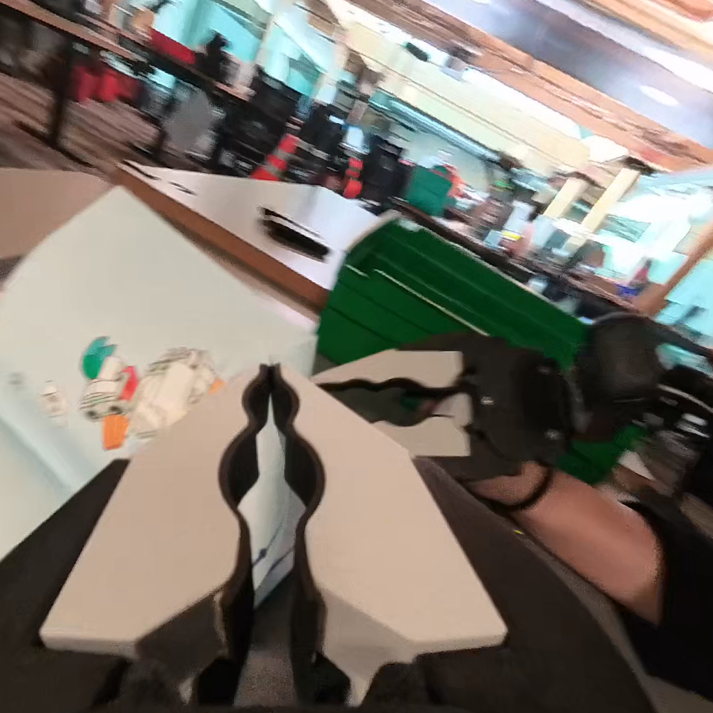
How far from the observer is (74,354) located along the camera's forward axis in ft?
0.592

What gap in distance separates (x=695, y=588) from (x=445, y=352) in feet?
0.711

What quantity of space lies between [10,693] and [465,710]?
0.054 m

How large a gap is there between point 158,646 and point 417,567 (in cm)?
3.9

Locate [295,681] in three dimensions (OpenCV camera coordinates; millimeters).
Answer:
(-24, 127, 174)

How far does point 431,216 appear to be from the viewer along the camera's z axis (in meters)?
4.005

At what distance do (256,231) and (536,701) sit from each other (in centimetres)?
67.7

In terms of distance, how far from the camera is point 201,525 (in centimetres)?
7.5

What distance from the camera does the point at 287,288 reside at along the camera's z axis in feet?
1.980

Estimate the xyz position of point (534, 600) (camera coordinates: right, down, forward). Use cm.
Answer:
(2.5, 3.5, 7.1)

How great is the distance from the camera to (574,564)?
0.354 meters

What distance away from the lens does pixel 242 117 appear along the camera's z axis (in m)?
4.283

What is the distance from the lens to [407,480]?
0.091m

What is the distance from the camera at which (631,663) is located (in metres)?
0.311

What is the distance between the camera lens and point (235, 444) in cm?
9.5

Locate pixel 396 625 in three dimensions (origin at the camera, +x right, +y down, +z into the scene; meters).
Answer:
(0.005, 0.037, 0.064)
